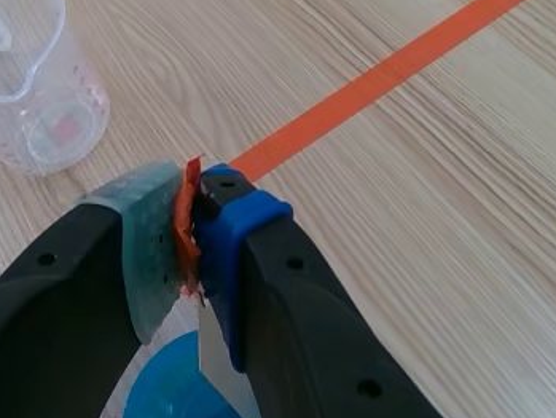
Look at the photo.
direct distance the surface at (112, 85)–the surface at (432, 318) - 255mm
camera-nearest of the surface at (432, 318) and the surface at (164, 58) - the surface at (432, 318)
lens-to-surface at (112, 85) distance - 414mm
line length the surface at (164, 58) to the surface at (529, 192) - 244mm
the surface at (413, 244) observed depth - 322mm
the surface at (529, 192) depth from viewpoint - 323mm
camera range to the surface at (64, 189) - 383mm
